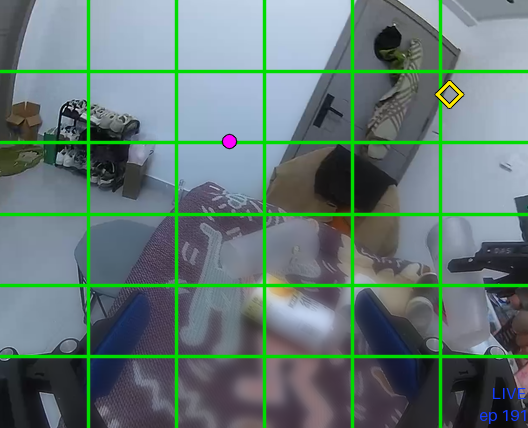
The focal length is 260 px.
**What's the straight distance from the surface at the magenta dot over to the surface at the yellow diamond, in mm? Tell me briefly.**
My estimate is 1684 millimetres.

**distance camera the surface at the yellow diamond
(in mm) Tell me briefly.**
I'd say 1380 millimetres.

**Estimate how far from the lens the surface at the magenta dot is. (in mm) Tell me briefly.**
Around 1697 millimetres.

